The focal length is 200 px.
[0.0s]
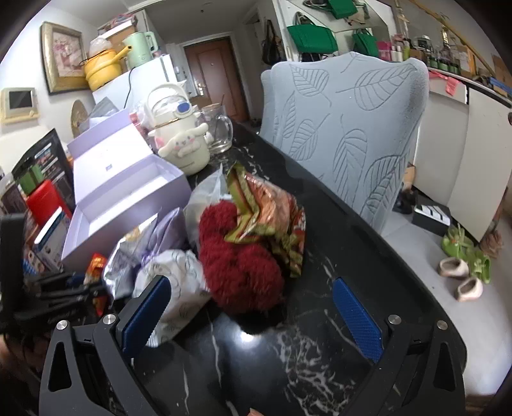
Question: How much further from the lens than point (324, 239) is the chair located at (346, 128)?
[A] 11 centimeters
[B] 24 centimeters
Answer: A

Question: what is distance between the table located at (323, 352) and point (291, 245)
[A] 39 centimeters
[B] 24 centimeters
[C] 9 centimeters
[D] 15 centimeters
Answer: C

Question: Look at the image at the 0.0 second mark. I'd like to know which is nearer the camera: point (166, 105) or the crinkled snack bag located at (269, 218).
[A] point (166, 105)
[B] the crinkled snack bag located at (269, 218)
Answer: B

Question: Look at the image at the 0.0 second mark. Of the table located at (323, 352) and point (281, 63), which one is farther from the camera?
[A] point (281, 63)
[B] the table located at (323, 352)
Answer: A

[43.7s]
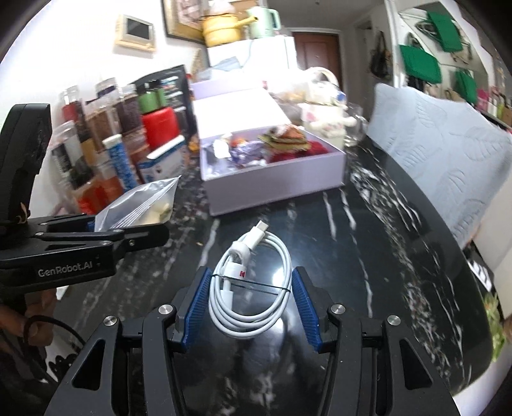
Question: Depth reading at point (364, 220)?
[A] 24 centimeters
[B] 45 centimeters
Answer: A

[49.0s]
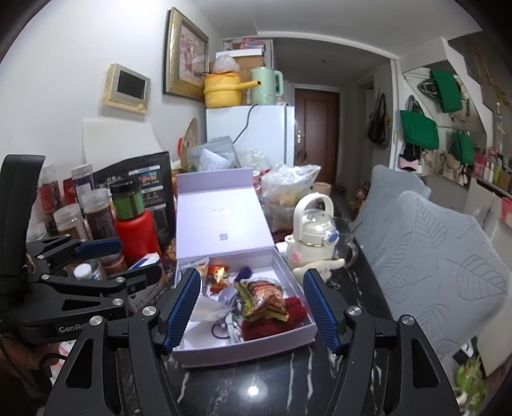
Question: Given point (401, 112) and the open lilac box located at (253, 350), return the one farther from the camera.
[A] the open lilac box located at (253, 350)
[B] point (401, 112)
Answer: B

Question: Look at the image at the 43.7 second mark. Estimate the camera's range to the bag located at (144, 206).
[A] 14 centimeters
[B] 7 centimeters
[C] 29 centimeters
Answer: A

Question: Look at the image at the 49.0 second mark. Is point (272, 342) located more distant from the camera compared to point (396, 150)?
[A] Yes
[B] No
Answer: B

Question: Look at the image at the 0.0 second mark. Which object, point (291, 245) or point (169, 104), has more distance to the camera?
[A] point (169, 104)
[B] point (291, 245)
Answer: A

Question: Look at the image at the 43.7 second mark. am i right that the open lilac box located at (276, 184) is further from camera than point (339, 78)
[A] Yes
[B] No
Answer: B

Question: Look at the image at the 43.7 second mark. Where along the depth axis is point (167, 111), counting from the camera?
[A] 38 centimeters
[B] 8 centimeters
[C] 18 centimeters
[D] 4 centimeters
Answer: A

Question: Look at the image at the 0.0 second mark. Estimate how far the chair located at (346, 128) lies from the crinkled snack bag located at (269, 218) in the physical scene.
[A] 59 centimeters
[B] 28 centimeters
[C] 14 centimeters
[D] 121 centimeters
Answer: B

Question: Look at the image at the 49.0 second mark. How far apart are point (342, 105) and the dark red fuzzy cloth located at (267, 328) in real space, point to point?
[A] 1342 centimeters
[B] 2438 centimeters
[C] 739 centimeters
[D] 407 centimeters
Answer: D

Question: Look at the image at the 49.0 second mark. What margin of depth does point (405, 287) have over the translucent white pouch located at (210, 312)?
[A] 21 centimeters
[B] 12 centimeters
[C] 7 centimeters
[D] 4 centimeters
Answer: C

